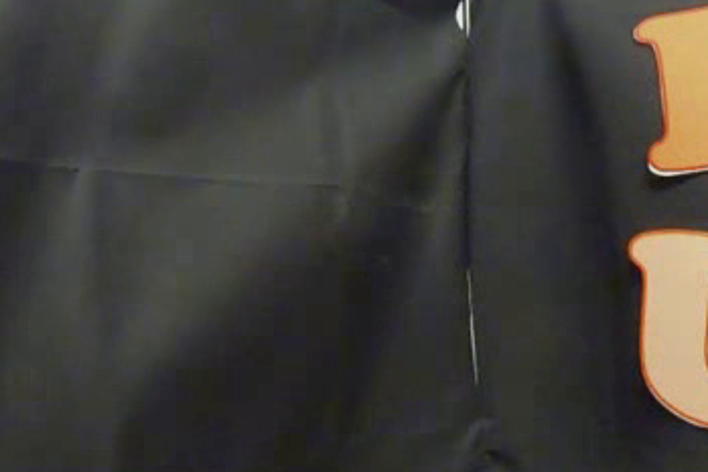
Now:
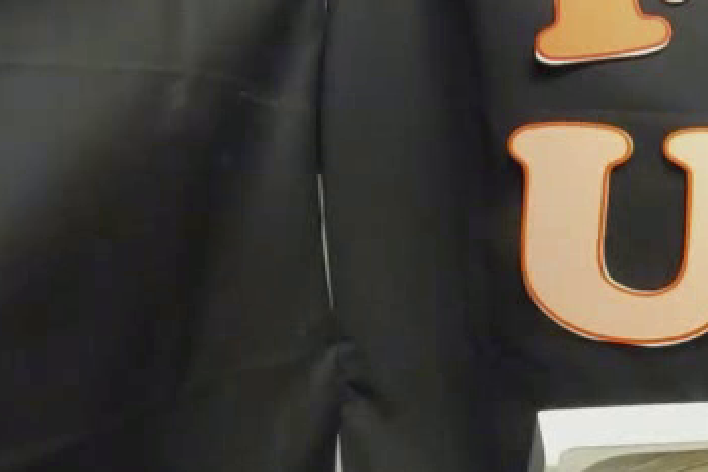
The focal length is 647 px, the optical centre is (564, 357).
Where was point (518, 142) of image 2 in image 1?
[636, 249]
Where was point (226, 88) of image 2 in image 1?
[381, 196]
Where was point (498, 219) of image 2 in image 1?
[620, 317]
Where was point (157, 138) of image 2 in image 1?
[323, 242]
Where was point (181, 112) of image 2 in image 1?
[343, 219]
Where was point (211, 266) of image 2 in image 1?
[371, 348]
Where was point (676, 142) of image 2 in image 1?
out of view
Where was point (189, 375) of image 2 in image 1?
[347, 438]
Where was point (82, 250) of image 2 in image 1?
[260, 334]
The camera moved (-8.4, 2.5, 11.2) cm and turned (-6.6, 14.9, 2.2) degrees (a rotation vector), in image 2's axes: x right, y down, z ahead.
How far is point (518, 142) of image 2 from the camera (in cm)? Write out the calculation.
Same point in image 1: (636, 249)
Lens distortion: too large to triangulate
Depth ≈ 83.2 cm
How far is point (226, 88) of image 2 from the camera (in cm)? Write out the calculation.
Same point in image 1: (381, 196)
Lens distortion: too large to triangulate
Depth ≈ 65.5 cm
